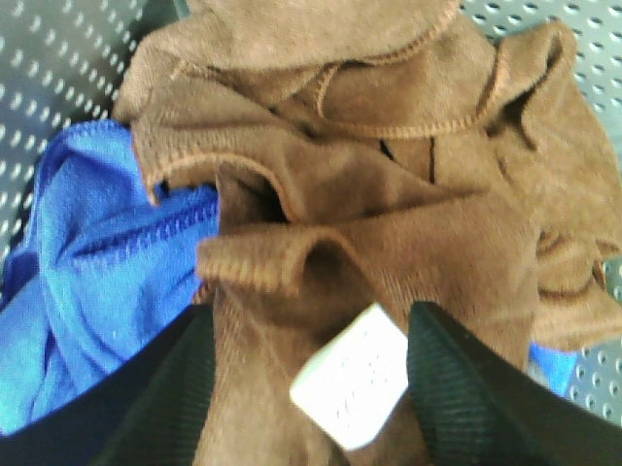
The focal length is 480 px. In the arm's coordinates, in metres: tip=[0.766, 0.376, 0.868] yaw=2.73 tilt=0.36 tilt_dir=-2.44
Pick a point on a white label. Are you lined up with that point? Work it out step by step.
White label: at (351, 385)
Going straight down, the gripper lands at: (291, 307)
Gap right in the picture ≈ 0.016 m
Gap up in the picture ≈ -0.020 m
Picture right, in the arm's axes = (cos(yaw), sin(yaw)) = (cos(2.73), sin(2.73)) = (-0.916, 0.400)
Picture up, in the arm's axes = (-sin(yaw), cos(yaw)) = (-0.400, -0.916)
Move = gap right · picture right + gap up · picture up = 0.016 · (-0.916, 0.400) + (-0.020) · (-0.400, -0.916) = (-0.007, 0.025) m
Goal = tip + move = (0.766, 0.376) + (-0.007, 0.025) = (0.759, 0.401) m
Distance to move = √((-0.007)² + 0.025²) = 0.026 m
Lined up (within 0.02 m)? 0.026 ≥ 0.02, so no
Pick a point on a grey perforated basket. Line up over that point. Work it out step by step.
Grey perforated basket: at (65, 49)
Going straight down, the gripper lands at: (291, 307)
Gap right in the picture ≈ -0.068 m
Gap up in the picture ≈ 0.079 m
Picture right, in the arm's axes = (cos(yaw), sin(yaw)) = (cos(2.73), sin(2.73)) = (-0.916, 0.400)
Picture up, in the arm's axes = (-sin(yaw), cos(yaw)) = (-0.400, -0.916)
Move = gap right · picture right + gap up · picture up = -0.068 · (-0.916, 0.400) + 0.079 · (-0.400, -0.916) = (0.031, -0.100) m
Goal = tip + move = (0.766, 0.376) + (0.031, -0.100) = (0.797, 0.276) m
Distance to move = √(0.031² + (-0.100)²) = 0.105 m
Lined up to begin with (within 0.02 m)? 0.105 ≥ 0.02, so no
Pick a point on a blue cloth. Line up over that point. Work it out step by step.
Blue cloth: at (100, 271)
Going straight down, the gripper lands at: (291, 307)
Gap right in the picture ≈ -0.059 m
Gap up in the picture ≈ 0.010 m
Picture right, in the arm's axes = (cos(yaw), sin(yaw)) = (cos(2.73), sin(2.73)) = (-0.916, 0.400)
Picture up, in the arm's axes = (-sin(yaw), cos(yaw)) = (-0.400, -0.916)
Move = gap right · picture right + gap up · picture up = -0.059 · (-0.916, 0.400) + 0.010 · (-0.400, -0.916) = (0.050, -0.033) m
Goal = tip + move = (0.766, 0.376) + (0.050, -0.033) = (0.816, 0.343) m
Distance to move = √(0.050² + (-0.033)²) = 0.060 m
Lined up to begin with (within 0.02 m)? 0.060 ≥ 0.02, so no
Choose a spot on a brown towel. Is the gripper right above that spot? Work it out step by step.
Brown towel: at (396, 160)
Going straight down, the gripper lands at: (291, 307)
Gap right in the picture ≈ 0.053 m
Gap up in the picture ≈ 0.051 m
Picture right, in the arm's axes = (cos(yaw), sin(yaw)) = (cos(2.73), sin(2.73)) = (-0.916, 0.400)
Picture up, in the arm's axes = (-sin(yaw), cos(yaw)) = (-0.400, -0.916)
Move = gap right · picture right + gap up · picture up = 0.053 · (-0.916, 0.400) + 0.051 · (-0.400, -0.916) = (-0.069, -0.026) m
Goal = tip + move = (0.766, 0.376) + (-0.069, -0.026) = (0.697, 0.350) m
Distance to move = √((-0.069)² + (-0.026)²) = 0.074 m
Lined up (within 0.02 m)? 0.074 ≥ 0.02, so no
